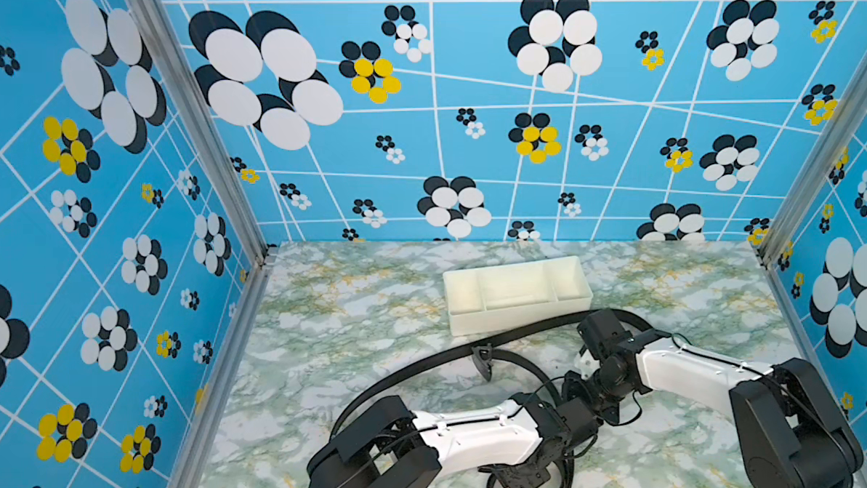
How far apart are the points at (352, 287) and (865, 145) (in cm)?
102.7
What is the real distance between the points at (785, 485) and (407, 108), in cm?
84.3
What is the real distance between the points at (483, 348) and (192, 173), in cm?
64.0
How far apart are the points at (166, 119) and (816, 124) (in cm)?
118.9
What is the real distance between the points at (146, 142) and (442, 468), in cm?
75.7
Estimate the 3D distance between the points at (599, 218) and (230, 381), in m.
0.847
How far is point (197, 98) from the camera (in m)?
0.964
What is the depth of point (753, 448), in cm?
53.2
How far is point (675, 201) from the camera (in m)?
1.175
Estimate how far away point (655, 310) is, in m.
1.123
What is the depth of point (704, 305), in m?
1.139
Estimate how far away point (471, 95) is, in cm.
98.7
